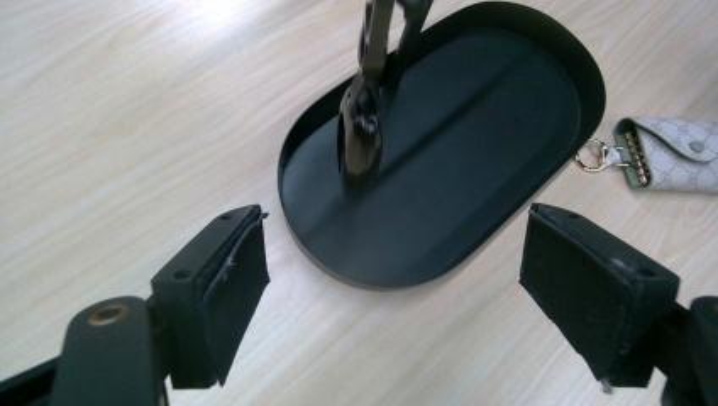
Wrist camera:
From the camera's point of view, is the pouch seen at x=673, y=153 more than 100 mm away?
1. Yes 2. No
1. Yes
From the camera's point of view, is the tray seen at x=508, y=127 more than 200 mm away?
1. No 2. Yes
2. Yes
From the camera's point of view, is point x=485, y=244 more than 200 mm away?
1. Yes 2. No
1. Yes
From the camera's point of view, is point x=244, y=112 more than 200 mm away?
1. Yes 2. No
1. Yes
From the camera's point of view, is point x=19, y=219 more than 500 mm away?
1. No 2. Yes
1. No
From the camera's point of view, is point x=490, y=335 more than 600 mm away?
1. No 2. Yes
1. No
